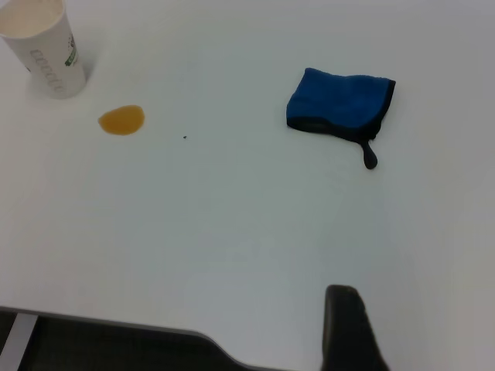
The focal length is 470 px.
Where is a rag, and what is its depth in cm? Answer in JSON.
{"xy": [336, 104], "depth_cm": 59.8}
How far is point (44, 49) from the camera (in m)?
0.56
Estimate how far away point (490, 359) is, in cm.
43.7
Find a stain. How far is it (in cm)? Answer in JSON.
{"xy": [121, 120], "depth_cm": 62.5}
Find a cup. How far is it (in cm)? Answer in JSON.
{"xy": [47, 51], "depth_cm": 56.2}
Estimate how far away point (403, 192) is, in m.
0.54
